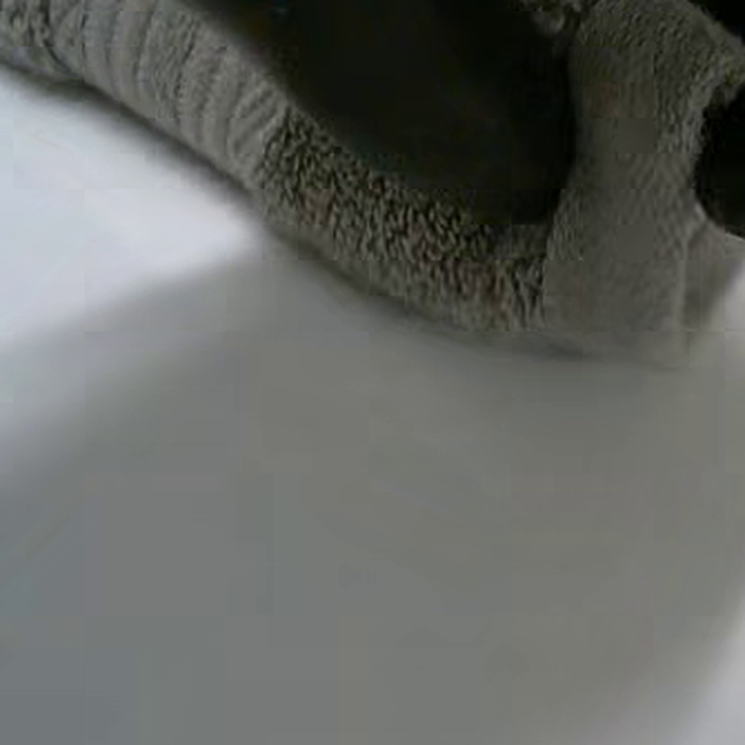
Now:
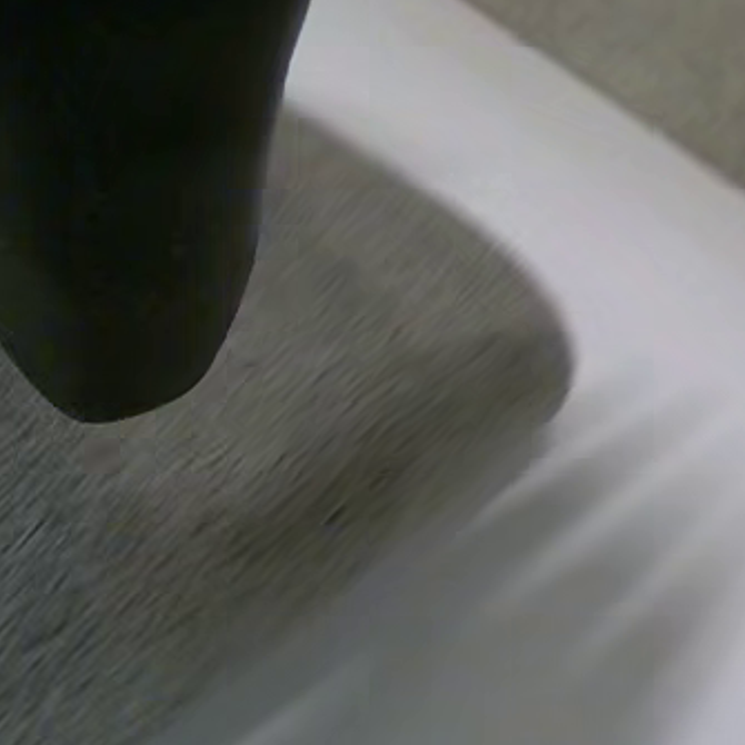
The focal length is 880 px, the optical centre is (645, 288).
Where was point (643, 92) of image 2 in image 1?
out of view
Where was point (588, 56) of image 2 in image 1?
out of view
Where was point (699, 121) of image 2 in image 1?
out of view
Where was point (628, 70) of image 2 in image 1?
out of view
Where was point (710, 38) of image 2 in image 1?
out of view
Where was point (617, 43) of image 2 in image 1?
out of view
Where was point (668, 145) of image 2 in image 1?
out of view
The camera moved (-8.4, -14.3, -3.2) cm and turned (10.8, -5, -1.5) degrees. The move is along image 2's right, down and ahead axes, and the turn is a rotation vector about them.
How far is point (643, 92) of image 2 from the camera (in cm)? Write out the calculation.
In image 1: out of view, so can't triangulate
Estimated depth ≈ 72.9 cm
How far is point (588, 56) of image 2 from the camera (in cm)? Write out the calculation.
In image 1: out of view, so can't triangulate
Estimated depth ≈ 74.8 cm
